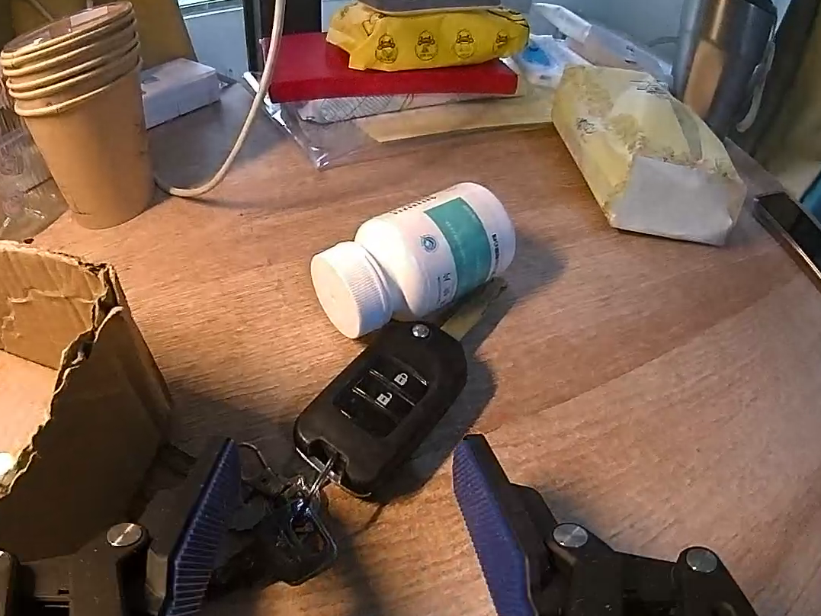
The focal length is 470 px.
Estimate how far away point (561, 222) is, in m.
0.234
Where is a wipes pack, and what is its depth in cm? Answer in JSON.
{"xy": [644, 157], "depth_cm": 19.1}
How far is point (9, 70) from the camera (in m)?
0.154
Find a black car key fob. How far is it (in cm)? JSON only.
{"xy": [384, 400], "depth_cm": 14.9}
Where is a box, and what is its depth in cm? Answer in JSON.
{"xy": [101, 400], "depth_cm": 10.8}
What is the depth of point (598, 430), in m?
0.157
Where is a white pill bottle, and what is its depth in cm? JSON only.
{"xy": [412, 263], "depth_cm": 16.1}
